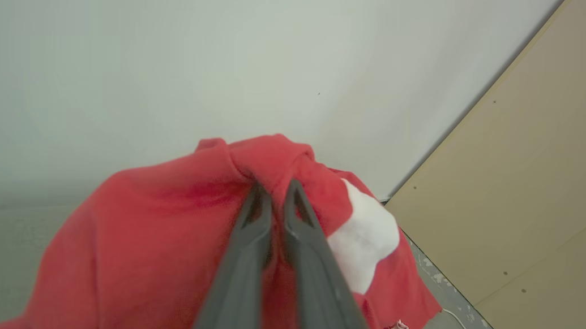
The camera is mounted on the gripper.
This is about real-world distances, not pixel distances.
distance between point <18, 242> and point <570, 141>	121.1 centimeters
viewer distance to point <174, 59>	44.3 centimeters
3D distance between point <174, 59> and point <217, 13>	10.4 centimeters
more distant: point <447, 198> or point <18, 242>	Point <447, 198>
estimated depth of point <570, 141>	80.0 centimeters
measured depth of point <396, 48>	71.3 centimeters
depth to point <217, 13>	43.4 centimeters
estimated depth of point <449, 168>	106.7 centimeters
